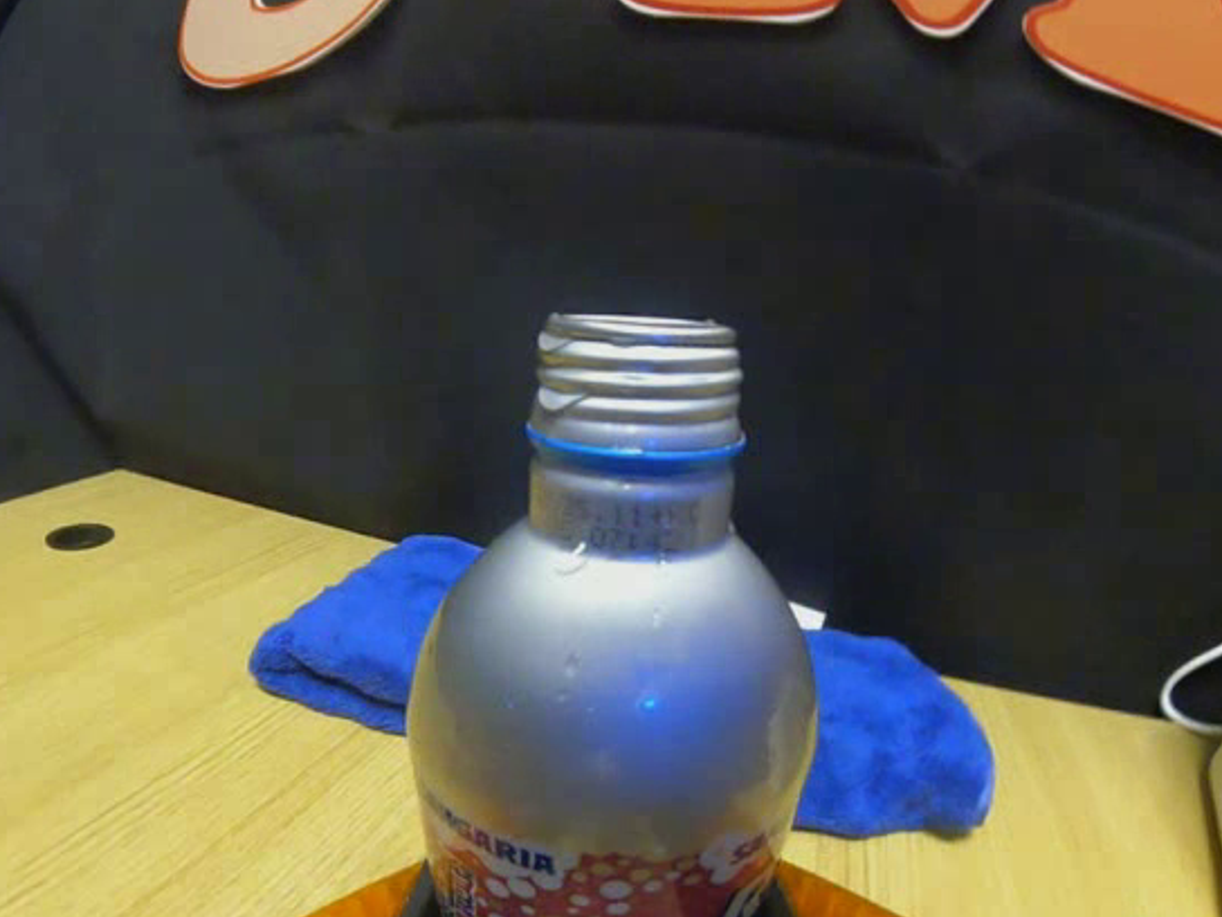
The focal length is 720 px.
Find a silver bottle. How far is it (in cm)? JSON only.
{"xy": [616, 661], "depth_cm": 8.5}
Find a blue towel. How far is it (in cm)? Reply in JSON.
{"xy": [906, 751], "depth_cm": 27.2}
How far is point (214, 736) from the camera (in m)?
0.260
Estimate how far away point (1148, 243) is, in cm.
23.4
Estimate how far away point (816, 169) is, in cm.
28.1
